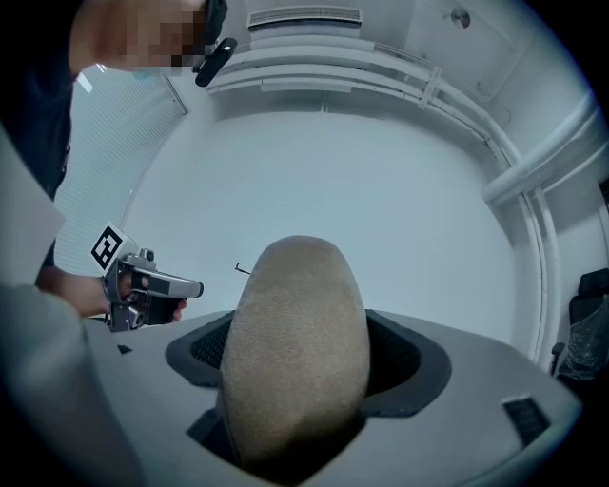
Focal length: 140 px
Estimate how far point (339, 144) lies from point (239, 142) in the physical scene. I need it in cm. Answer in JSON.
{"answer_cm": 79.3}
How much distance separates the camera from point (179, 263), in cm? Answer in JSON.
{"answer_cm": 71.8}
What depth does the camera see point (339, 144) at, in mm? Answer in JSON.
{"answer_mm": 928}
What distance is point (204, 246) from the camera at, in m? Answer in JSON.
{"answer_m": 0.743}
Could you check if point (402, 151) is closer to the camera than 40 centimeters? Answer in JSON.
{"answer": false}
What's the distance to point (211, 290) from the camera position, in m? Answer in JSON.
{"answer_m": 0.677}
